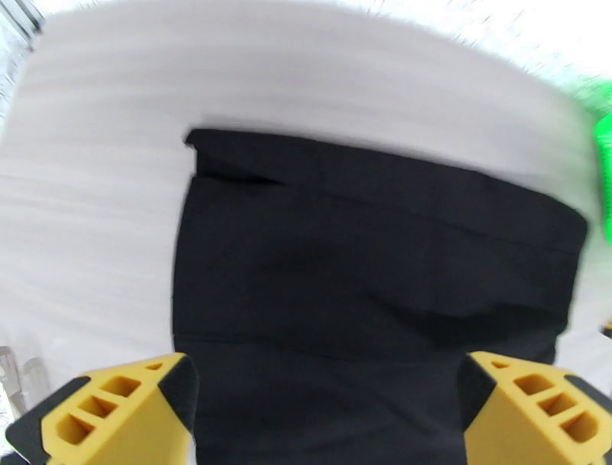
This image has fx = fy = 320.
<question>How far back from the lens is the point at <496, 287>?
[A] 0.99 m
[B] 0.27 m
[C] 0.51 m
[D] 1.89 m</question>
<answer>[B] 0.27 m</answer>
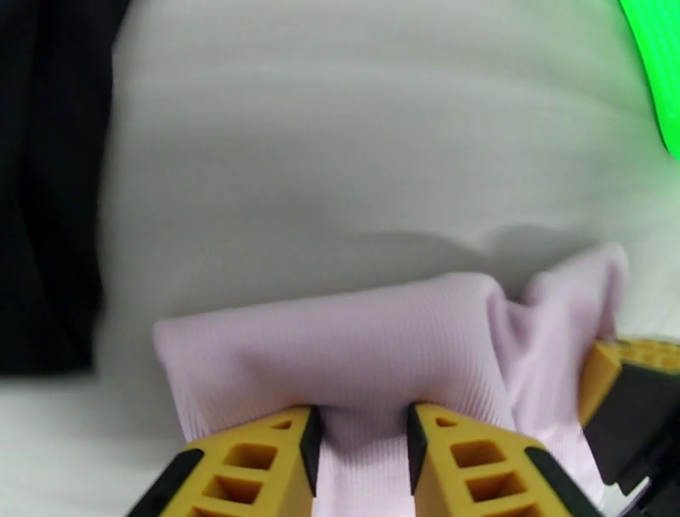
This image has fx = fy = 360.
<question>How far back from the lens is the point at <163, 442>?
[A] 0.33 m
[B] 0.66 m
[C] 0.08 m
[D] 0.16 m</question>
<answer>[C] 0.08 m</answer>
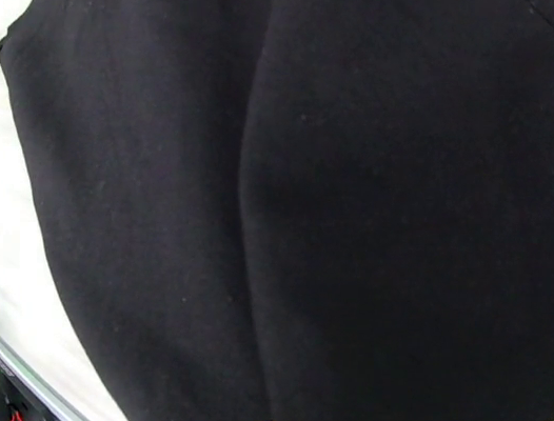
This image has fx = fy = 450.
<question>How far back from the lens is the point at <75, 344>?
[A] 0.17 m
[B] 0.47 m
[C] 0.28 m</question>
<answer>[C] 0.28 m</answer>
